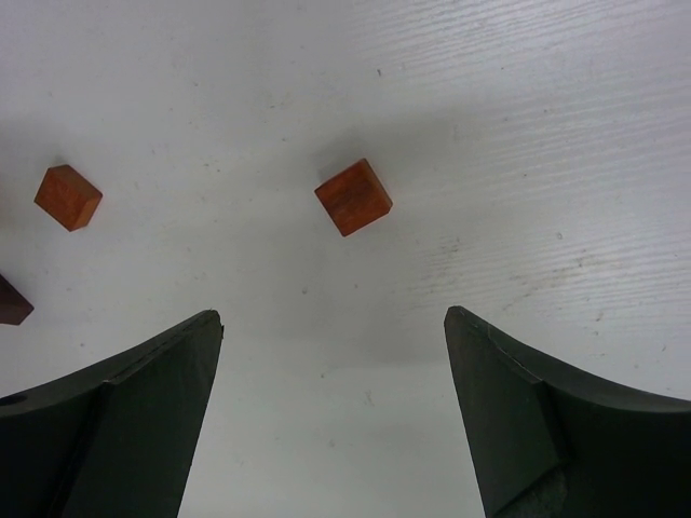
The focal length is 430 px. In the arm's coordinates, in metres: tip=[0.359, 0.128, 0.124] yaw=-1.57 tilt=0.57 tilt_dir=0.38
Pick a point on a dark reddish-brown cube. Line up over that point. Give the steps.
Dark reddish-brown cube: pixel (353, 196)
Where the gripper would land: (379, 238)
Error right in the picture ≈ -0.011 m
Error up in the picture ≈ 0.025 m
Picture right, in the arm's axes = (cos(yaw), sin(yaw)) = (cos(-1.57), sin(-1.57)) = (0.001, -1.000)
Picture up, in the arm's axes = (-sin(yaw), cos(yaw)) = (1.000, 0.001)
Move = error right × picture right + error up × picture up = -0.011 × (0.001, -1.000) + 0.025 × (1.000, 0.001) = (0.025, 0.011) m
New position = tip + move = (0.359, 0.128) + (0.025, 0.011) = (0.384, 0.139) m
Length of the move = √(0.025² + 0.011²) = 0.027 m
Lined up before the move (within 0.02 m)? 0.027 ≥ 0.02, so no
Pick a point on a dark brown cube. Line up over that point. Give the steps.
Dark brown cube: pixel (15, 308)
Where the gripper would land: (379, 238)
Error right in the picture ≈ -0.275 m
Error up in the picture ≈ -0.068 m
Picture right, in the arm's axes = (cos(yaw), sin(yaw)) = (cos(-1.57), sin(-1.57)) = (0.001, -1.000)
Picture up, in the arm's axes = (-sin(yaw), cos(yaw)) = (1.000, 0.001)
Move = error right × picture right + error up × picture up = -0.275 × (0.001, -1.000) + (-0.068) × (1.000, 0.001) = (-0.068, 0.275) m
New position = tip + move = (0.359, 0.128) + (-0.068, 0.275) = (0.291, 0.403) m
Length of the move = √((-0.068)² + 0.275²) = 0.283 m
Lined up before the move (within 0.02 m)? 0.283 ≥ 0.02, so no
